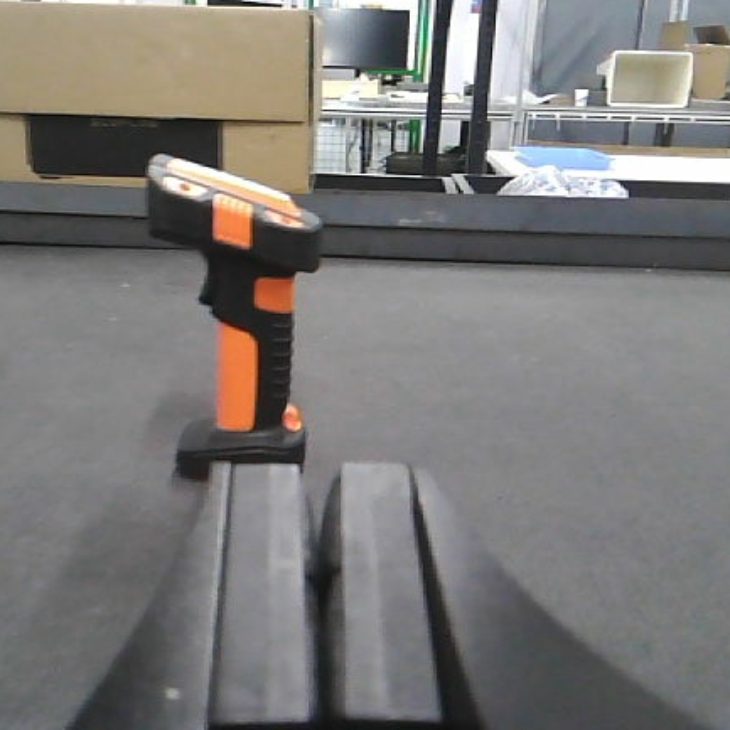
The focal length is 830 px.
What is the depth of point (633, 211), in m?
1.005
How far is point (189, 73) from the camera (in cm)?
102.3
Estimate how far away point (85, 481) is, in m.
0.487
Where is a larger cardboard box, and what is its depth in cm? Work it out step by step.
Position in the image: (46, 90)
Edges: (117, 183), (122, 6)
Apparent size = √((122 - 117)² + (183 - 6)²) = 177 px
Actual size ≈ 21.4 cm
Distance = focal length × actual size / apparent size = 830 × 21.4 / 177 = 100.4 cm
